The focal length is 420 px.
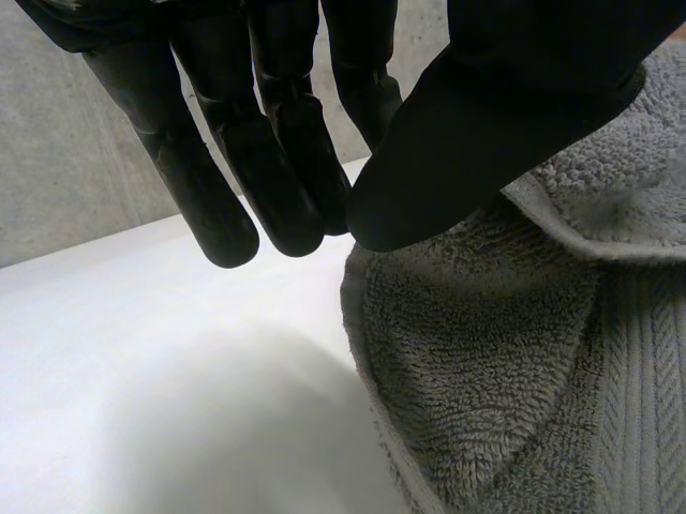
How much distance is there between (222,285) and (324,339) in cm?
13.0

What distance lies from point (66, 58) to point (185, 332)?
487mm

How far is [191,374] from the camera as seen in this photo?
0.22m

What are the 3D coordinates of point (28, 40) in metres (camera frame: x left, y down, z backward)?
(0.388, -0.272, -0.514)

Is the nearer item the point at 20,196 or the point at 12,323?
the point at 12,323

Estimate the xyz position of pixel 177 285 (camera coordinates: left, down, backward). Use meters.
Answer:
(0.137, 0.020, -0.345)

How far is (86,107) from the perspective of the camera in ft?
1.84

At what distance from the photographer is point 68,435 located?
0.19 metres

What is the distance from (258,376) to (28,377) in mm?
150

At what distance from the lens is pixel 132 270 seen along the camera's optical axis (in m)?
0.41

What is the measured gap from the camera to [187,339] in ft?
0.84

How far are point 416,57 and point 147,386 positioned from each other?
866mm

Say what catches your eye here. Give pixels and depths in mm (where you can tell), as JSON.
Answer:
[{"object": "towel", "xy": [482, 353]}, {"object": "counter", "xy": [162, 376], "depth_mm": 223}]

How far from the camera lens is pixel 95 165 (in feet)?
1.91

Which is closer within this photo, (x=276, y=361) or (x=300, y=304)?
(x=276, y=361)

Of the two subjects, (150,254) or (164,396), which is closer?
(164,396)

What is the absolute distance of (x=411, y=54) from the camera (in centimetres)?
87.2

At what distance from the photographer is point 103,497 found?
0.507ft
